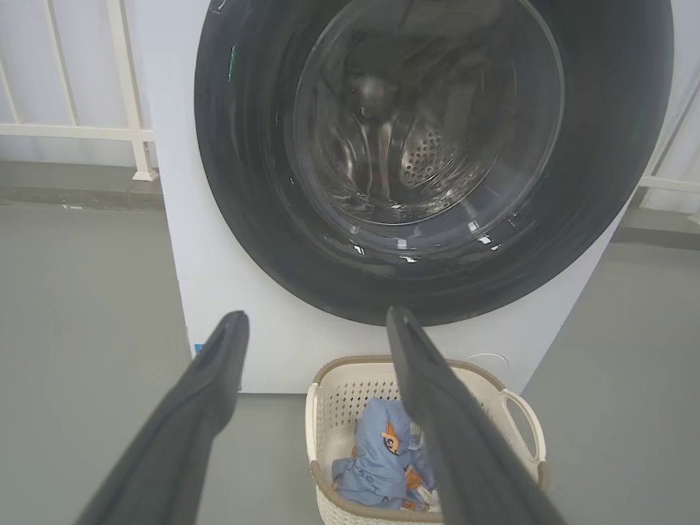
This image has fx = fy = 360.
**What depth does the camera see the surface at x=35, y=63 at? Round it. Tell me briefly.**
Roughly 1.05 m.

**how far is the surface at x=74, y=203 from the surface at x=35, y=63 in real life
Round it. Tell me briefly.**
0.44 m

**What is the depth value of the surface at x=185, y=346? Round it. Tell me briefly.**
About 0.69 m from the camera.

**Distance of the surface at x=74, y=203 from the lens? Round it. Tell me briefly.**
1.18 m from the camera.

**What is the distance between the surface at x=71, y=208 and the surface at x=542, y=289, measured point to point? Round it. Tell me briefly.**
Estimated: 1.44 m.

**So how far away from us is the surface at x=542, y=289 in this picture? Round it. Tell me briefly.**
Maybe 0.55 m.

